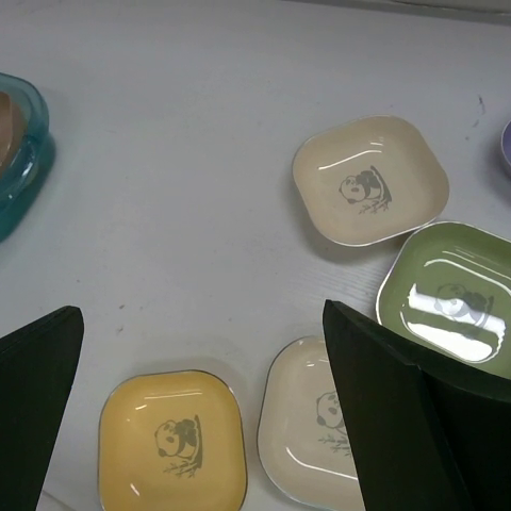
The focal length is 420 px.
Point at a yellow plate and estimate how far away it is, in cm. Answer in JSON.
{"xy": [170, 437], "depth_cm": 41.8}
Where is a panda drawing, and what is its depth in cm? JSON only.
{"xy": [365, 188], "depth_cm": 47.2}
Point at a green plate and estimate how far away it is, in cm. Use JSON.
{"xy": [464, 292], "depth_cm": 40.9}
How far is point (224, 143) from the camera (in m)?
0.535
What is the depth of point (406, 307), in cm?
41.5
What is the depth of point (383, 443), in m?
0.098
